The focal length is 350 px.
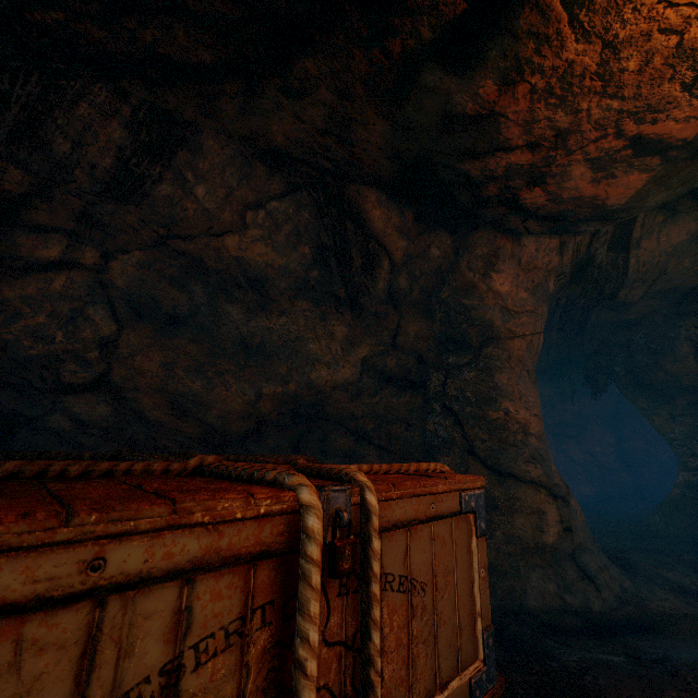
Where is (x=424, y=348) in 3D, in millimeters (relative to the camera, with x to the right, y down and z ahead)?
(1272, -9, 5855)

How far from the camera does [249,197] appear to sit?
4430mm

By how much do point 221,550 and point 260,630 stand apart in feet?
0.81

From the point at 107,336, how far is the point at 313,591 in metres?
4.18

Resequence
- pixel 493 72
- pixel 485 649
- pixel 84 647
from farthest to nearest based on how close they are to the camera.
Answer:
pixel 493 72 > pixel 485 649 > pixel 84 647

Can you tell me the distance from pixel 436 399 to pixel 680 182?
3978mm

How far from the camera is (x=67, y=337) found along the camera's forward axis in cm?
388

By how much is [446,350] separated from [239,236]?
11.9ft

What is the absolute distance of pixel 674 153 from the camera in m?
3.55

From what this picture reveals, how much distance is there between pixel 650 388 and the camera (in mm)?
8523

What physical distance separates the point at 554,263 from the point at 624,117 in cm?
258

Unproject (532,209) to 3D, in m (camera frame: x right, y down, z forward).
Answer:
(2.34, -1.77, 4.44)

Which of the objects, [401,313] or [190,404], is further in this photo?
[401,313]

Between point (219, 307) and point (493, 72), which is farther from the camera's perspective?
point (219, 307)

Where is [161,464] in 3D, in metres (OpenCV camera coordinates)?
(-0.68, 0.42, 1.27)

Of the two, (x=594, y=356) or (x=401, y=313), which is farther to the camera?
(x=594, y=356)

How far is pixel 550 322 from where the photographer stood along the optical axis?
9.35 m

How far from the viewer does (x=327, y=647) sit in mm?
991

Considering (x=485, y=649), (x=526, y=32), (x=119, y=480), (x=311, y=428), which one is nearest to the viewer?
(x=119, y=480)

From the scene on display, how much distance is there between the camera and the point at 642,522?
28.2 ft

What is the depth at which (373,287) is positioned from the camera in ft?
17.0

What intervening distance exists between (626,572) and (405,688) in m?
5.67

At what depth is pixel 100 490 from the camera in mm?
898
